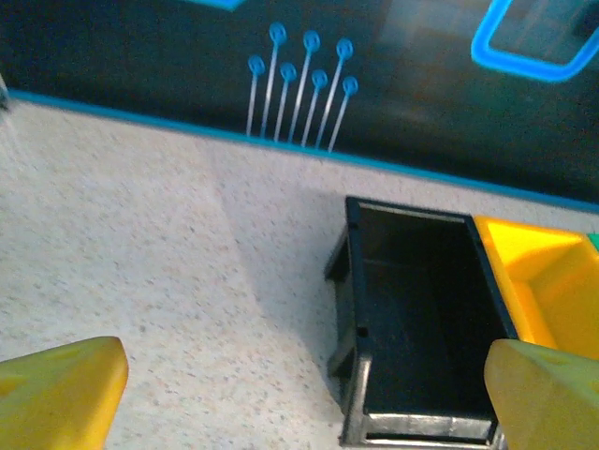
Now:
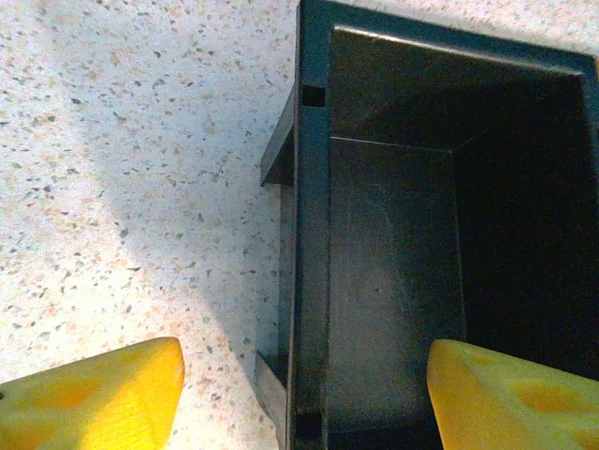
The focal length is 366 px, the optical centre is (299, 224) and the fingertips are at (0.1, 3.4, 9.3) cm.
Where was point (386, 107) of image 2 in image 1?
[385, 241]
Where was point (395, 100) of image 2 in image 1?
[389, 237]
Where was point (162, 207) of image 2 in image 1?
[276, 289]
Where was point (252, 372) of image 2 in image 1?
[325, 375]
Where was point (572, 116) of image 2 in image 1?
[468, 243]
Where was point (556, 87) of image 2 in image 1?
[457, 229]
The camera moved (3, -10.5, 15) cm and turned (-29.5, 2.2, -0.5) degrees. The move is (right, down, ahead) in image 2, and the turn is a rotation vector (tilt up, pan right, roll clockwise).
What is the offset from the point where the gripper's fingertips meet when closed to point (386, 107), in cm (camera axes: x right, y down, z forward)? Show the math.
Same point in image 1: (385, 241)
Lens distortion: small
Corrected for the turn = (385, 241) rotated by (29.5, -2.2, 0.5) degrees = (380, 40)
Parallax in y = 40 - 107 = -67 px
Pixels from centre = 40 - 224 = -184 px
Depth = (focal length * move down - pixels from centre * move ahead) / parallax = (366 * (-10.5) - (-184) * 15) / (-67) = (-3843 - (-2760)) / (-67) = -1083 / (-67) = 16.2 cm
Right of the camera = (x - centre x) * depth / focal length = (386 - 299) * 16.2 / 366 = 3.9 cm
Down from the camera = (y - centre y) * depth / focal length = (107 - 224) * 16.2 / 366 = -5.2 cm
Offset = (right, down, depth) - fingertips = (3.9, -5.2, 16.2) - (0.1, 3.4, 9.3) = (3.8, -8.6, 6.9) cm
Between the fingers? no
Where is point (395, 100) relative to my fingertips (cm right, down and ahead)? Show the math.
Same point in image 1: (389, 237)
Lens distortion: small
Corrected for the turn = (389, 237) rotated by (29.5, -2.2, 0.5) degrees = (385, 35)
Parallax in y = 35 - 100 = -65 px
Pixels from centre = 35 - 224 = -189 px
Depth = (focal length * move down - pixels from centre * move ahead) / parallax = (366 * (-10.5) - (-189) * 15) / (-65) = (-3843 - (-2835)) / (-65) = -1008 / (-65) = 15.5 cm
Right of the camera = (x - centre x) * depth / focal length = (395 - 299) * 15.5 / 366 = 4.1 cm
Down from the camera = (y - centre y) * depth / focal length = (100 - 224) * 15.5 / 366 = -5.3 cm
Offset = (right, down, depth) - fingertips = (4.1, -5.3, 15.5) - (0.1, 3.4, 9.3) = (4.0, -8.7, 6.2) cm
Between the fingers? no
